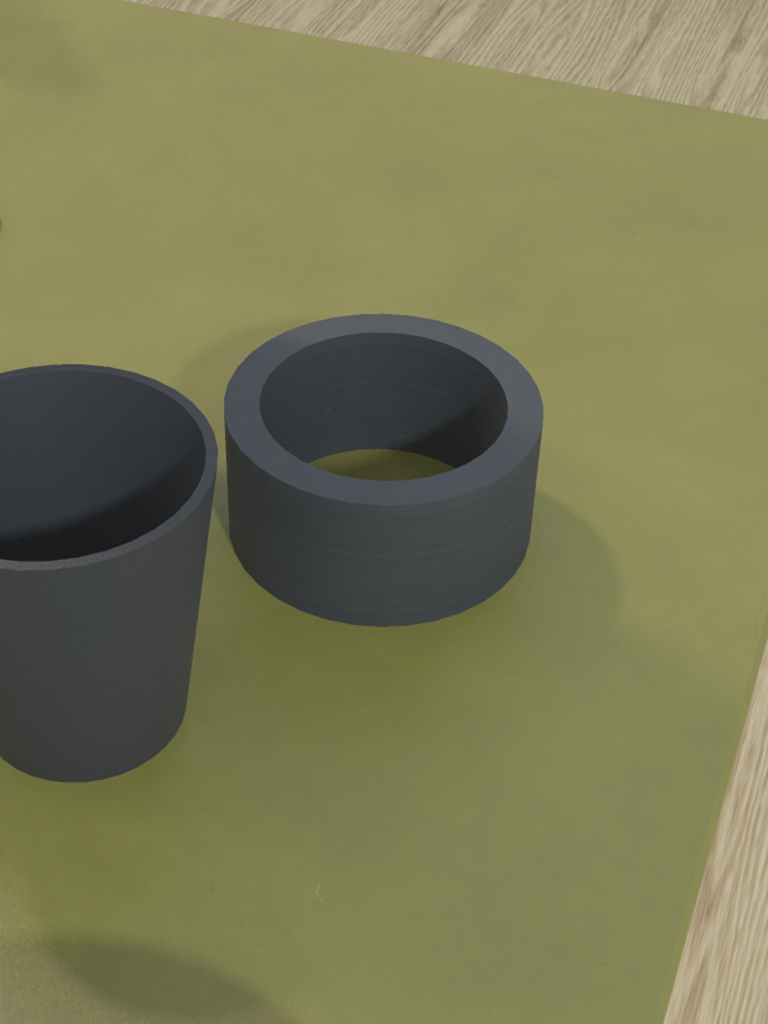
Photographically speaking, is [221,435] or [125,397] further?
[221,435]

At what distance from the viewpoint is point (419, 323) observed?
53.2 centimetres

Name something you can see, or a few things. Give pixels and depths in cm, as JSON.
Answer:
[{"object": "cup", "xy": [112, 607], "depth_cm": 39.3}]

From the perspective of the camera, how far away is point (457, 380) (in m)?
0.529

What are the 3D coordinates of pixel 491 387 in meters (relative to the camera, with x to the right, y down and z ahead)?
(0.034, -0.039, 0.515)

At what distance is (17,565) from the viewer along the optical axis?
0.377 metres

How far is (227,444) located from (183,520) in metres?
0.105

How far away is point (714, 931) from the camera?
139.7 centimetres

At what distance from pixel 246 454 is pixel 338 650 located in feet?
0.211

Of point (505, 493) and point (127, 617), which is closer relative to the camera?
point (127, 617)

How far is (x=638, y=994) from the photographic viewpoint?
1.304 feet

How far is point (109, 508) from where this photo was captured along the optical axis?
0.459 metres

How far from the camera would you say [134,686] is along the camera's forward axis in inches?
16.56

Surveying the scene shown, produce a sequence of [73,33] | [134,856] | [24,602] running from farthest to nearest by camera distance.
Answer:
[73,33]
[134,856]
[24,602]

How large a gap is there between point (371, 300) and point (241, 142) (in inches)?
5.44

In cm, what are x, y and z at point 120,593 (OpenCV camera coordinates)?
(-6.3, 2.0, 39.1)

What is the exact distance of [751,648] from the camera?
0.490 metres

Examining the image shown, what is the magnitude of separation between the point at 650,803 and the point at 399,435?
0.167 metres
